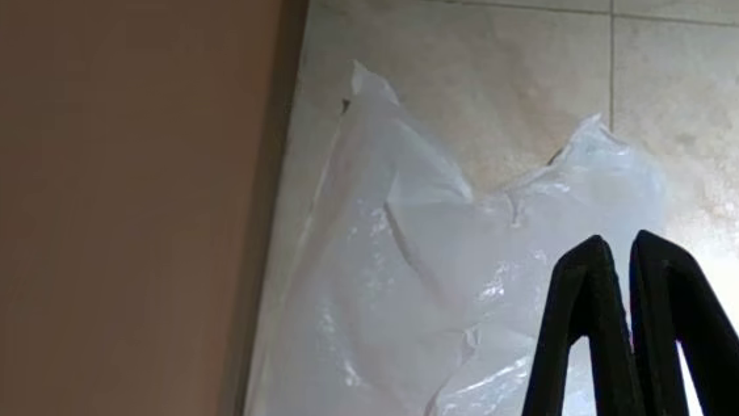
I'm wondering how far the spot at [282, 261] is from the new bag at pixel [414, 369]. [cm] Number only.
20.6
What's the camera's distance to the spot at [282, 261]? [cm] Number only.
71.4
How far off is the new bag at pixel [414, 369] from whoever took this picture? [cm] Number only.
54.1
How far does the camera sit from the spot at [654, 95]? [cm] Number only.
81.3
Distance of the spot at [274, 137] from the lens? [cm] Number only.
75.3
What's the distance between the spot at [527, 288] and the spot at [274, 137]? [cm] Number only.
27.7
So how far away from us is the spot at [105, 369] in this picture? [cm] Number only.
42.4
